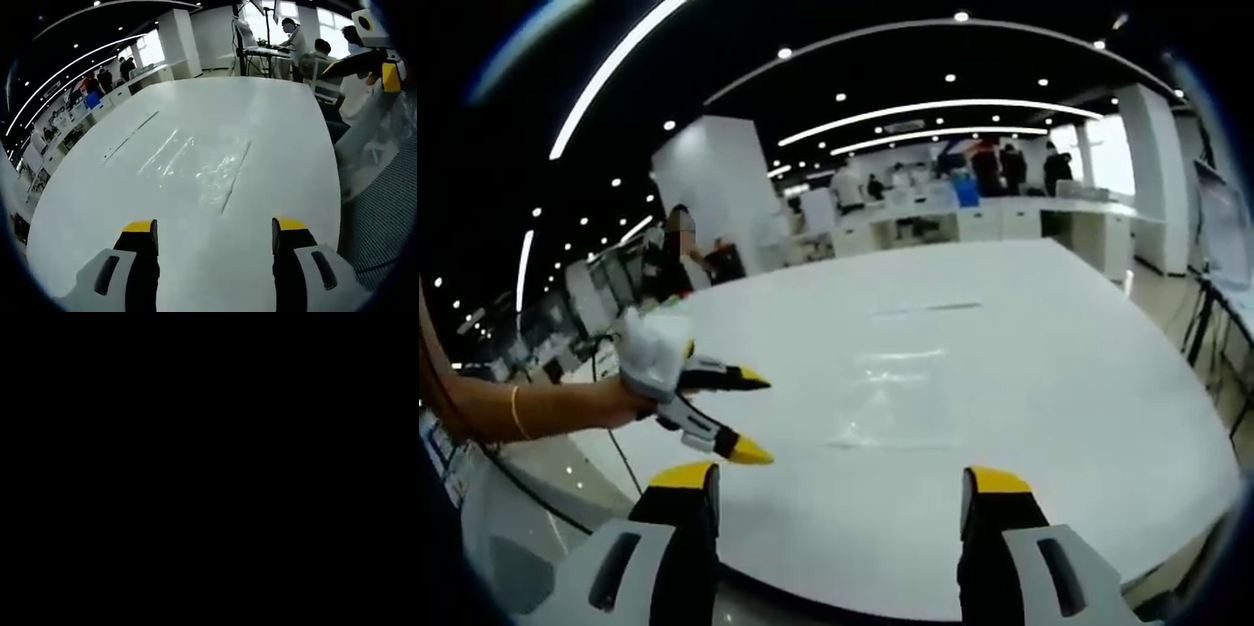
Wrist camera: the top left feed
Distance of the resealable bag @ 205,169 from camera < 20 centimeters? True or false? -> False.
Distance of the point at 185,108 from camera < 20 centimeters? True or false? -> False.
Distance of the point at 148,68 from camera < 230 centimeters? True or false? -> False.
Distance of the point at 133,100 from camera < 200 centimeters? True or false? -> True.
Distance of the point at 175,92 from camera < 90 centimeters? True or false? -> True.
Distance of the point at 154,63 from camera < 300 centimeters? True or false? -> False.
